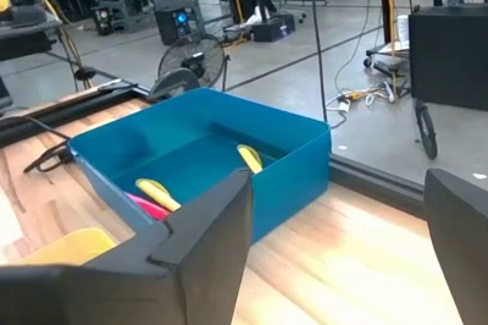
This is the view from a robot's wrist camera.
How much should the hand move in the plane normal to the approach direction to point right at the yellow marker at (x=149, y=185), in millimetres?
left by 179 millimetres, down by 162 millimetres
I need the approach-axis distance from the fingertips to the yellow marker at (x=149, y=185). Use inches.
11.1 inches
